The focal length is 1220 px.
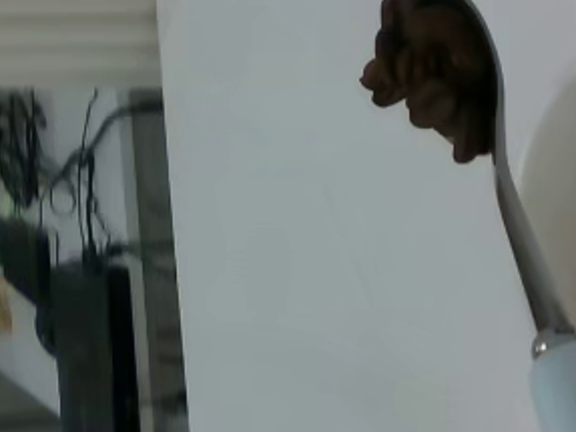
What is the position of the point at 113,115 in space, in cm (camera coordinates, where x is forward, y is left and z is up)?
(135.0, 19.3, 11.2)

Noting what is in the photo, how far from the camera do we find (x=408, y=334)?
1.776 ft

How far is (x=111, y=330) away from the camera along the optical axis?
1.314 meters

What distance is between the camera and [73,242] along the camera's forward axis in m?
1.578

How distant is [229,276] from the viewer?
76.6 cm

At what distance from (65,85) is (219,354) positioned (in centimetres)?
24.6

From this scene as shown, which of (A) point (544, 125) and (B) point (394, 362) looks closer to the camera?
(A) point (544, 125)

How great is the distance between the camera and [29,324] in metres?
2.125

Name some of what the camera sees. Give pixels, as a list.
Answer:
- beans [430, 65]

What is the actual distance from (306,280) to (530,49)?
0.240 m

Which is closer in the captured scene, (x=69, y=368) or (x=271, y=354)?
(x=271, y=354)

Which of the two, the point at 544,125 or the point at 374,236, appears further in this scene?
the point at 374,236

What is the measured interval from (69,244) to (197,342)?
79.8 centimetres

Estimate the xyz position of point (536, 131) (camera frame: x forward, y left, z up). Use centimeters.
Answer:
(27.8, -5.4, 1.8)

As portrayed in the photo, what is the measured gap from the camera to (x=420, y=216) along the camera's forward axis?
1.715 feet

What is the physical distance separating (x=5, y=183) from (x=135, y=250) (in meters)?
0.813

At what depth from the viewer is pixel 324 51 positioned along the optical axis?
1.970ft

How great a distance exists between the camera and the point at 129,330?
51.97 inches
